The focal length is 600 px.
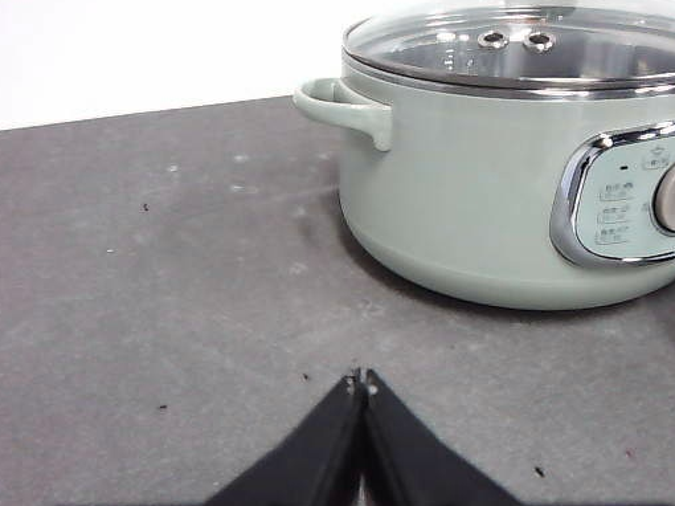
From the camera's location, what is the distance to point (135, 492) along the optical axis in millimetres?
260

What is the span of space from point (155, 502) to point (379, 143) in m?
0.20

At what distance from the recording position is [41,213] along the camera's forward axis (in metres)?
0.50

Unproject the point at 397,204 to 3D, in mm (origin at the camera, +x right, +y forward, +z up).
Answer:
(34, 339, 27)

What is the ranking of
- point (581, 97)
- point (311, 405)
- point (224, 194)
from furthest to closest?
1. point (224, 194)
2. point (311, 405)
3. point (581, 97)

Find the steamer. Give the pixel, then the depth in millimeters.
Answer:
(498, 175), 294 millimeters

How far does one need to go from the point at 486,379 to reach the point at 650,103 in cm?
15.3

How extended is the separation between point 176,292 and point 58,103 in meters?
0.44

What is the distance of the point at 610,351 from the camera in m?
0.32

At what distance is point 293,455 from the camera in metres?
0.09

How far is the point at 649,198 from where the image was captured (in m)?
0.28

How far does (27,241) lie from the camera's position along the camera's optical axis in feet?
1.52

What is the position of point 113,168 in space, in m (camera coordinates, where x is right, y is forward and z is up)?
(-0.212, 0.581, 0.079)

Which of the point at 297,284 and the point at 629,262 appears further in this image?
the point at 297,284

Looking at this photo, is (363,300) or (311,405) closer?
(311,405)

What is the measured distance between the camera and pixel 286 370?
1.056 ft

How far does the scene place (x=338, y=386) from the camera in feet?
0.40

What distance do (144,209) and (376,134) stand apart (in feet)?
0.83
